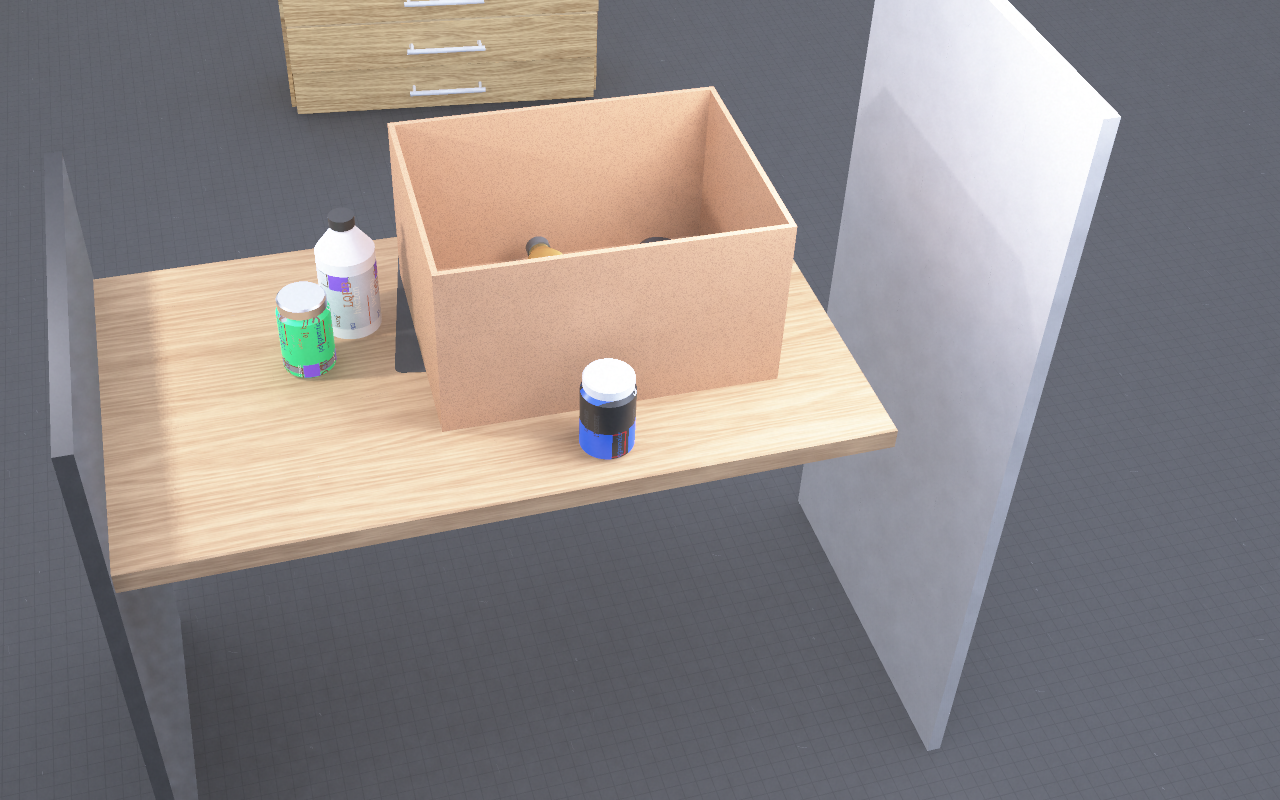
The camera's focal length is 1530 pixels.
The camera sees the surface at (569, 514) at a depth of 8.4 ft.
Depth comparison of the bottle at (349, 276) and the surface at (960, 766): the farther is the surface at (960, 766).
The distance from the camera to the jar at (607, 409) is 5.4 ft.
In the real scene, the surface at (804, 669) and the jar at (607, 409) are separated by 2.8 ft, point to point.
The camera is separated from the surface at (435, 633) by 7.7 ft.
